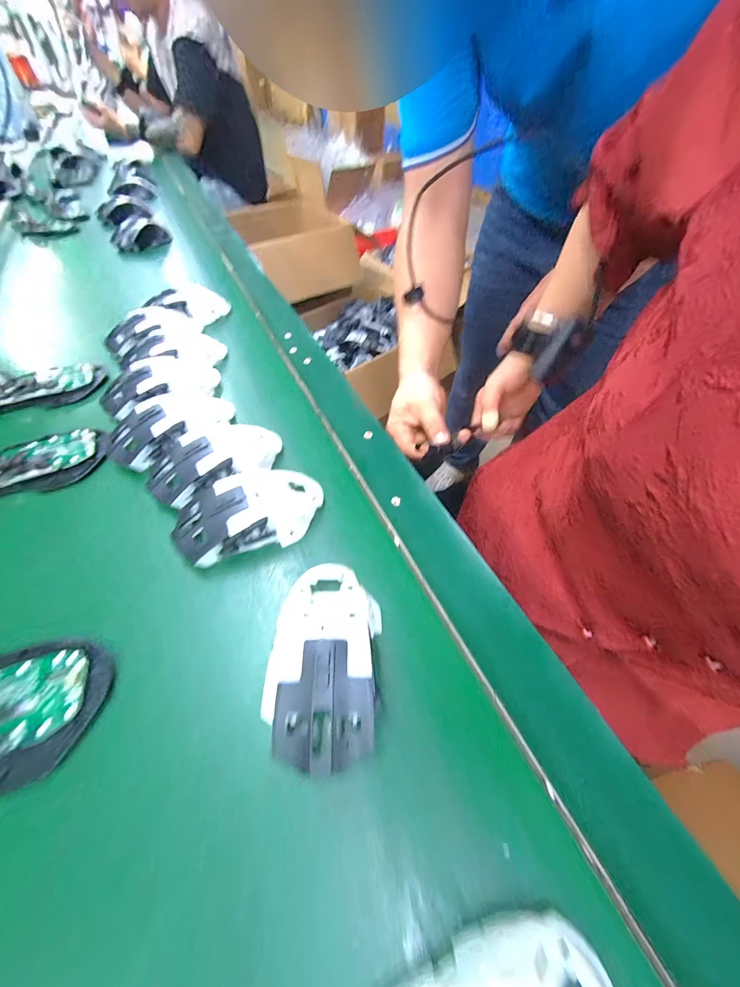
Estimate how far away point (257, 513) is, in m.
0.246
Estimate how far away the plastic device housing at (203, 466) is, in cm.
29.7
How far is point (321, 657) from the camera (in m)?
0.184
